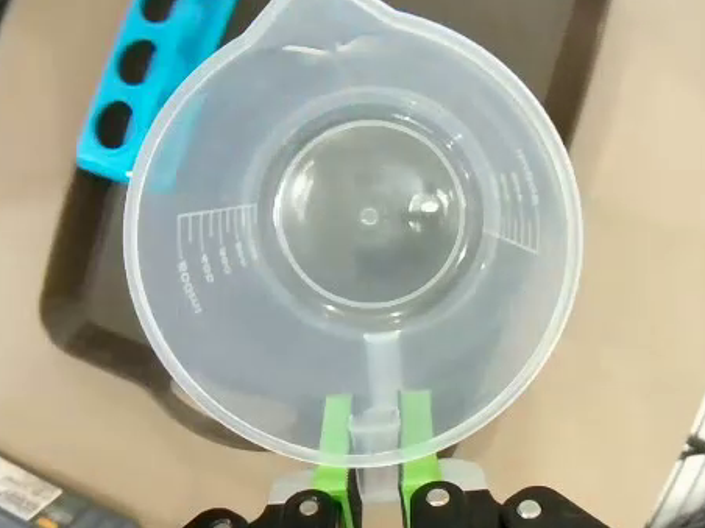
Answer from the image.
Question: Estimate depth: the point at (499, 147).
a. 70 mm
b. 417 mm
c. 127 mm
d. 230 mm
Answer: c

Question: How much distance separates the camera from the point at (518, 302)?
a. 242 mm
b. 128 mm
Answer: b

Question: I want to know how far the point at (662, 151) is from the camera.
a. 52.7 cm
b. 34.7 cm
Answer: b

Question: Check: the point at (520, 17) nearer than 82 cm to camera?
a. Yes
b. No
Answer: a

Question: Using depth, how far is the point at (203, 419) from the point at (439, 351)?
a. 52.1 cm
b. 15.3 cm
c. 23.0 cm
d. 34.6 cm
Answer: c

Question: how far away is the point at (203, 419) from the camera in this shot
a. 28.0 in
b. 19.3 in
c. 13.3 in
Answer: c

